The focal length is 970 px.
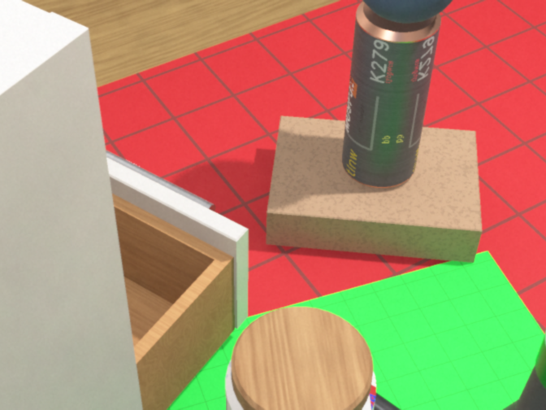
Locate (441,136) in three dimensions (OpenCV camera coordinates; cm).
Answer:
(12.6, -5.1, 72.8)

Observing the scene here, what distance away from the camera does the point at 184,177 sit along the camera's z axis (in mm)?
745

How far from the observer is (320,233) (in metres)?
0.681

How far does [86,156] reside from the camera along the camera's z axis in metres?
0.348

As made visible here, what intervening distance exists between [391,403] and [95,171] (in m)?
0.303

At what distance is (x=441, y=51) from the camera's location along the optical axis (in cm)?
86.0

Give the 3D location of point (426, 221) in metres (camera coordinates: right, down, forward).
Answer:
(0.105, 0.011, 0.668)

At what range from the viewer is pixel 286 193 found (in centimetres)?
68.4

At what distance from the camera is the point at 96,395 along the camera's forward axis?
0.435 m

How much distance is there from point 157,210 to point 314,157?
0.162 meters

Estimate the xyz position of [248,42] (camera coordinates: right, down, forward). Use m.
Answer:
(-0.022, -0.144, 0.865)

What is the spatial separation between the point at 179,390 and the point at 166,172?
0.213 meters

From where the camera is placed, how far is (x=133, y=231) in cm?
60.4

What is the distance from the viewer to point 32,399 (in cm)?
38.7

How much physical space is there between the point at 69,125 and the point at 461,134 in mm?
451

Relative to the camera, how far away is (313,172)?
27.49 inches

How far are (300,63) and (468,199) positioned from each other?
0.759 feet
